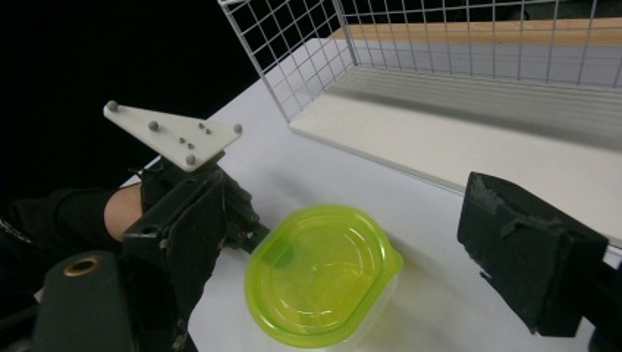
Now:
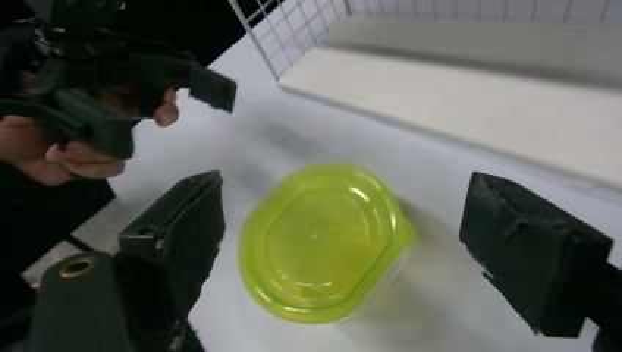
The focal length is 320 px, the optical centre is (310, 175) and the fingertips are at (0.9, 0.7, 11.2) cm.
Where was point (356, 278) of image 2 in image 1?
[351, 307]
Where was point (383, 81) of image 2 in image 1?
[385, 128]
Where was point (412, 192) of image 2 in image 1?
[404, 231]
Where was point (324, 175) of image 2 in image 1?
[325, 215]
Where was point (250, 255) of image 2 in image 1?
[255, 287]
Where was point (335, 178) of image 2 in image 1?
[334, 217]
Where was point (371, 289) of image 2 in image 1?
[364, 317]
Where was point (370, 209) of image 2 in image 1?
[364, 246]
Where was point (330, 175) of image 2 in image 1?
[330, 214]
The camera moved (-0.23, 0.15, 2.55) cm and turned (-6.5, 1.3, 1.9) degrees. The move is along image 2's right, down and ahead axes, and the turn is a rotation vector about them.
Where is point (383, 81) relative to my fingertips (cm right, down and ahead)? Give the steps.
Match in image 1: (385, 128)
Lens distortion: small
Without the rotation = (385, 128) rotated by (6.5, -1.3, -1.9) degrees = (377, 88)
Parallax in y = 88 - 81 = 7 px, too small to triangulate
Depth by eye ~ 33.4 cm
Right of the camera = (x - centre x) * depth / focal length = (383 - 310) * 33.4 / 320 = 7.6 cm
Down from the camera = (y - centre y) * depth / focal length = (81 - 175) * 33.4 / 320 = -9.8 cm
Offset = (right, down, depth) - fingertips = (7.6, -9.8, 33.4) - (0.9, 0.7, 11.2) = (6.7, -10.5, 22.2) cm
Between the fingers? no
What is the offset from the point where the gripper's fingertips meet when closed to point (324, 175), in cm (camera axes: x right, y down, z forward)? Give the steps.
Match in image 1: (325, 215)
Lens distortion: small
Without the rotation = (325, 215) rotated by (6.5, -1.3, -1.9) degrees = (318, 178)
Parallax in x = 318 - 324 = -6 px, too small to triangulate
Depth by eye ~ 21.3 cm
Right of the camera = (x - centre x) * depth / focal length = (324 - 310) * 21.3 / 320 = 0.9 cm
Down from the camera = (y - centre y) * depth / focal length = (175 - 175) * 21.3 / 320 = 0.0 cm
Offset = (right, down, depth) - fingertips = (0.9, 0.0, 21.3) - (0.9, 0.7, 11.2) = (0.0, -0.7, 10.1) cm
Between the fingers? no
